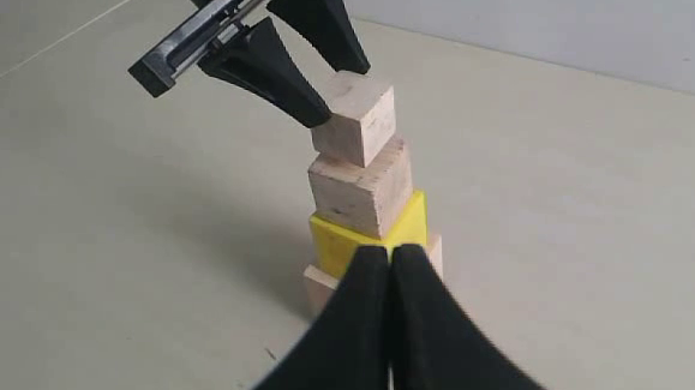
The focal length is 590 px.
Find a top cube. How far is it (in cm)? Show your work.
Location: (357, 120)
Edges: (346, 161), (367, 75)
Apparent span = √((367 − 346)² + (161 − 75)²) = 89 px
Real span ≈ 5.6 cm
Depth = focal length × real span ÷ apparent span = 590 × 5.6 ÷ 89 = 37.1 cm
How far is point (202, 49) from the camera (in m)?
0.30
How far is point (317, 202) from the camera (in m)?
0.40
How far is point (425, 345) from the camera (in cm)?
8.0
